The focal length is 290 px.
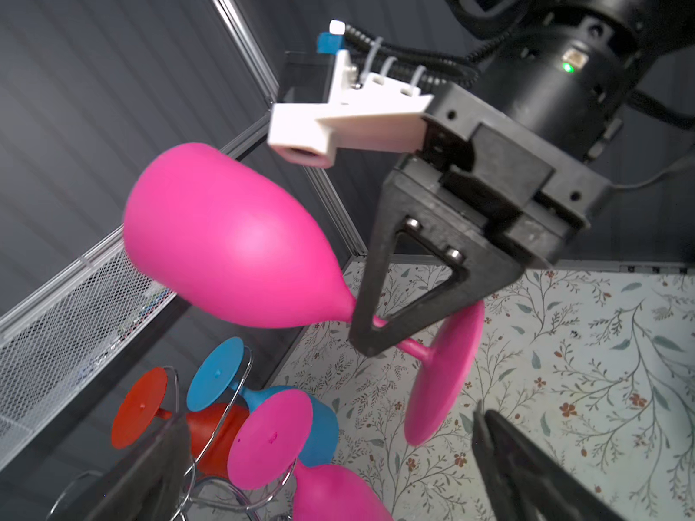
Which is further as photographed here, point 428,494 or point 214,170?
point 428,494

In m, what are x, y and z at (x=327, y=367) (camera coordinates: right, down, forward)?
(-0.048, 0.232, 0.677)

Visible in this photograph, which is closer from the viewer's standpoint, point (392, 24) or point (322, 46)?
point (322, 46)

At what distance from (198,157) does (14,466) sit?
2.066ft

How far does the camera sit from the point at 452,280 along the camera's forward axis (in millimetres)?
135

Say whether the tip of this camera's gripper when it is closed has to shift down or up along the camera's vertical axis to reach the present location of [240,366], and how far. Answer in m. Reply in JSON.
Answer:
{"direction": "down", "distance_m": 0.049}

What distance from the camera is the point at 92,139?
478 millimetres

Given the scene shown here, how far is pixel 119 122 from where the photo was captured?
0.506 metres

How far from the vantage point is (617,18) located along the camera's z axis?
11.3 cm

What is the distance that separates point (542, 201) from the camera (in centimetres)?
10.3

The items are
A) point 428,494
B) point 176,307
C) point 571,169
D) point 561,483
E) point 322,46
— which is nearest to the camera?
point 561,483

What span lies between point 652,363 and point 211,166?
587mm

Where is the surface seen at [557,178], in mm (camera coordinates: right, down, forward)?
(67, -24, 97)

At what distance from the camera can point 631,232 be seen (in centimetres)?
54.6

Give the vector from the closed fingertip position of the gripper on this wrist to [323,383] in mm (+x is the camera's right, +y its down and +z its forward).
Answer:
(-50, 206, 556)

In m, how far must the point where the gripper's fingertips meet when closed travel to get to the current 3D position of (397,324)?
0.059

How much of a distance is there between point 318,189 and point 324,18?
393 millimetres

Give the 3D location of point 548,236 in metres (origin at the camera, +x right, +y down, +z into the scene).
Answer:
(0.068, -0.008, 0.104)

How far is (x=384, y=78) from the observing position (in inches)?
5.90

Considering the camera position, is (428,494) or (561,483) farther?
(428,494)

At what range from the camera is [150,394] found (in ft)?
0.990

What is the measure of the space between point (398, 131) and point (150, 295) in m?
0.519

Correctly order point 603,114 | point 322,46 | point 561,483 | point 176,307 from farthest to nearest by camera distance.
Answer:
point 176,307 > point 322,46 > point 603,114 > point 561,483

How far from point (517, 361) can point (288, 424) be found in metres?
0.427

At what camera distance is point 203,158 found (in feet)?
0.461

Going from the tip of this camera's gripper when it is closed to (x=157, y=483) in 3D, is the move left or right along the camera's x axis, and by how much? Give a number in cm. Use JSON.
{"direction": "left", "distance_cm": 4.6}

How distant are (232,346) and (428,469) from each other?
0.353 metres
